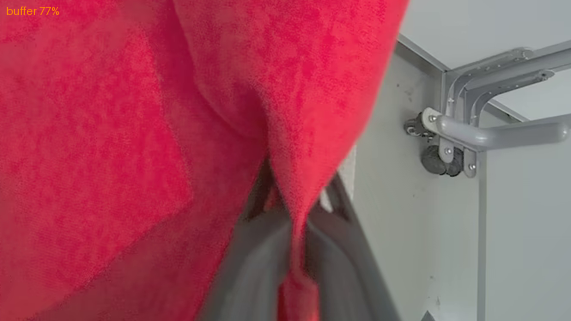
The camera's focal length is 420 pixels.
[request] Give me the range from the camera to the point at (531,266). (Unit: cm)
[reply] 68.1
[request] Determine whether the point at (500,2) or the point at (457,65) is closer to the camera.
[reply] point at (500,2)
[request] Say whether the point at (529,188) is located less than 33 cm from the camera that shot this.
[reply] No.
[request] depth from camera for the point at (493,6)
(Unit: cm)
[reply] 64.5
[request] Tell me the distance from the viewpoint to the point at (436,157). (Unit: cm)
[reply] 81.7
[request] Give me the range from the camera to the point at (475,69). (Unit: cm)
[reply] 80.3
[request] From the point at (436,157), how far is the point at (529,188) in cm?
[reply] 17.2
